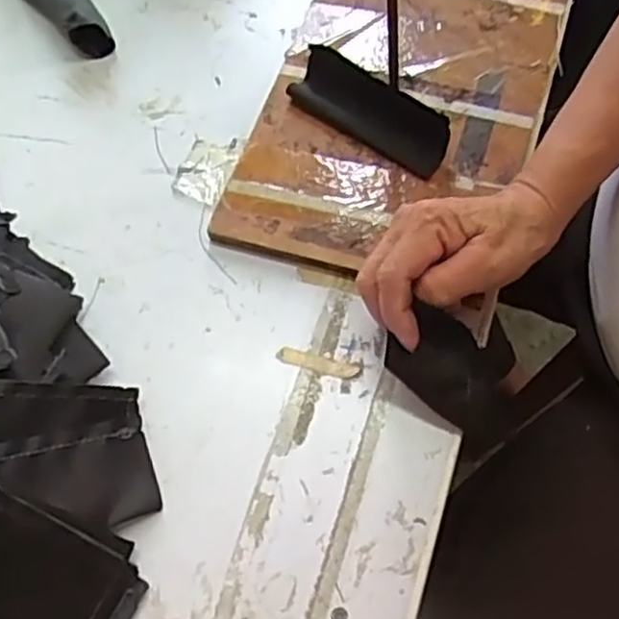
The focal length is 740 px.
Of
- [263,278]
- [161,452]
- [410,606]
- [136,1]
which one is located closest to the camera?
[410,606]

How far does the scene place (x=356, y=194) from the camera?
0.47m

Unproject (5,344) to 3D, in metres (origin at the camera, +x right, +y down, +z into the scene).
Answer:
(-0.161, 0.019, 0.393)

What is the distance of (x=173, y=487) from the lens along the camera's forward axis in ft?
1.34

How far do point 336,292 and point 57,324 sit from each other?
165mm

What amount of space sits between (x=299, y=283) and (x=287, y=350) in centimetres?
4.7

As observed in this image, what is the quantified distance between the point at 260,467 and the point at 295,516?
0.112 ft

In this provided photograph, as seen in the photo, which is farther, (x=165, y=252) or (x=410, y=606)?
(x=165, y=252)

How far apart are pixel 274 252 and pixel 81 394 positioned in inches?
5.65

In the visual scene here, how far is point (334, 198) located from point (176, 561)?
0.773ft

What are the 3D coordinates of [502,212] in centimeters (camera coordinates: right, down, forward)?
(10.1, -5.1, 38.4)

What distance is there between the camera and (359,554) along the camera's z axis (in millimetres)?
384

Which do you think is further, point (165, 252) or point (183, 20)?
point (183, 20)

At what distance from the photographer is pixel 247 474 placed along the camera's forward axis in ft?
1.35

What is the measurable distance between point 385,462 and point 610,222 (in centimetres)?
20.4

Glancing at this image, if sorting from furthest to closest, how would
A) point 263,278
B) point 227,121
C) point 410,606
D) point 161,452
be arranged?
point 227,121 > point 263,278 > point 161,452 > point 410,606

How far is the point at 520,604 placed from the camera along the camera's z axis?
1.418 feet

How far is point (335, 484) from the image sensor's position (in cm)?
40.3

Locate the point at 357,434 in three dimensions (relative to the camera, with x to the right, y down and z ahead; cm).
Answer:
(2.7, 7.1, 41.4)

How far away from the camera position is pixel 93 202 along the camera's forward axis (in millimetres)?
505

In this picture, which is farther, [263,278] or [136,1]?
[136,1]

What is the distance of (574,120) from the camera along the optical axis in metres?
0.41

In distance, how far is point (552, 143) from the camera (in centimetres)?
41.4
